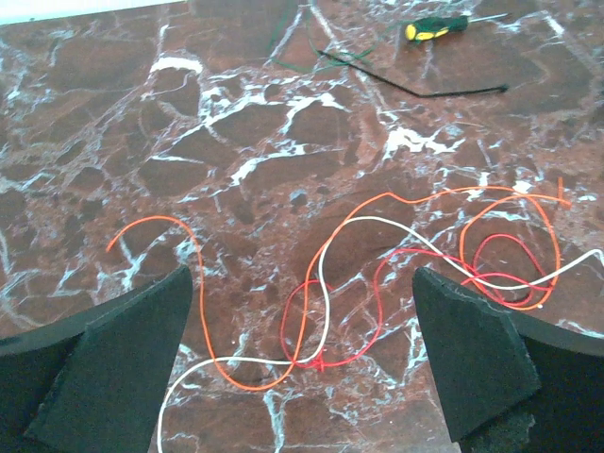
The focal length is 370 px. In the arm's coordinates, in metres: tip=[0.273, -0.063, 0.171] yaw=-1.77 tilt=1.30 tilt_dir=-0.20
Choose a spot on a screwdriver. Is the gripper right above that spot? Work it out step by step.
Screwdriver: at (427, 28)
Going straight down, the gripper lands at: (295, 335)
Error right in the image ≈ 0.158 m
Error up in the image ≈ 0.358 m
Image right, in the arm's axes = (cos(yaw), sin(yaw)) = (cos(-1.77), sin(-1.77)) = (-0.198, -0.980)
Image up, in the arm's axes = (-sin(yaw), cos(yaw)) = (0.980, -0.198)
Move = error right × image right + error up × image up = 0.158 × (-0.198, -0.980) + 0.358 × (0.980, -0.198) = (0.320, -0.226) m
Target = tip + move = (0.273, -0.063) + (0.320, -0.226) = (0.593, -0.289) m
Length of the move = √(0.320² + (-0.226)²) = 0.392 m
Lined up (within 0.02 m)? 0.392 ≥ 0.02, so no
